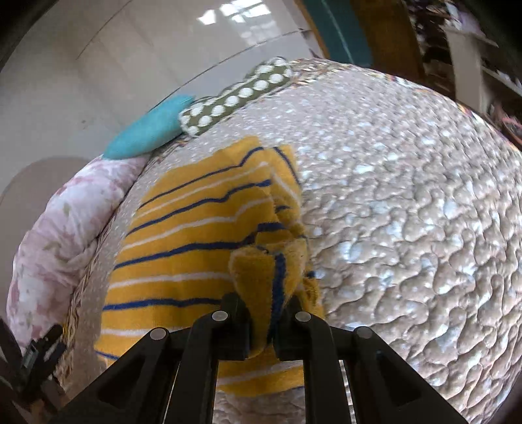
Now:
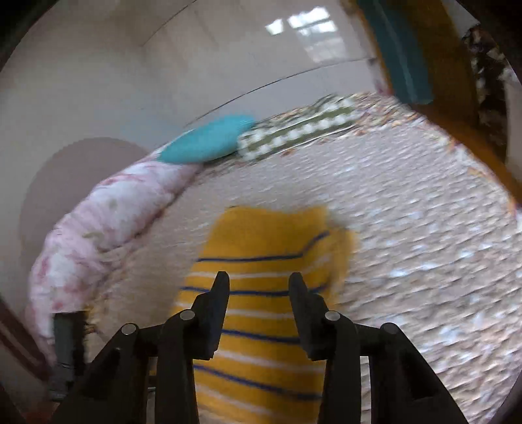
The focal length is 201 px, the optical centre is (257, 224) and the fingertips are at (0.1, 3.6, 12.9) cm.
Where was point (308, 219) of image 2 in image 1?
[242, 145]
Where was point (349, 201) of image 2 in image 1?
[293, 132]
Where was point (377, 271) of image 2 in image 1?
[341, 172]
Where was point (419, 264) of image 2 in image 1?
[384, 156]
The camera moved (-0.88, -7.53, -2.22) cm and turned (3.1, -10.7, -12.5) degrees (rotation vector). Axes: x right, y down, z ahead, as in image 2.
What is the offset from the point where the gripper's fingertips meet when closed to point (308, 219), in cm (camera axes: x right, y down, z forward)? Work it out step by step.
Same point in image 1: (242, 145)
Lens distortion: too large to triangulate
Depth by eye: about 24.5 cm
Right of the camera: about 6.4 cm
Down from the camera: about -0.6 cm
From the fingertips = (right, down, depth) - fingertips = (6.4, -0.6, 24.5) - (0.1, 3.6, 12.9) = (6.3, -4.2, 11.6) cm
Would closing now pinch that exact spot? no
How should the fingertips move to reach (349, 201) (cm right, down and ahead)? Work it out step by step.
Same point in image 1: (293, 132)
Lens distortion: too large to triangulate
Depth by eye: about 31.0 cm
Right of the camera: about 15.5 cm
Down from the camera: about -3.9 cm
From the fingertips = (right, down, depth) - fingertips = (15.5, -3.9, 31.0) - (0.1, 3.6, 12.9) = (15.4, -7.5, 18.1) cm
Would closing now pinch that exact spot? no
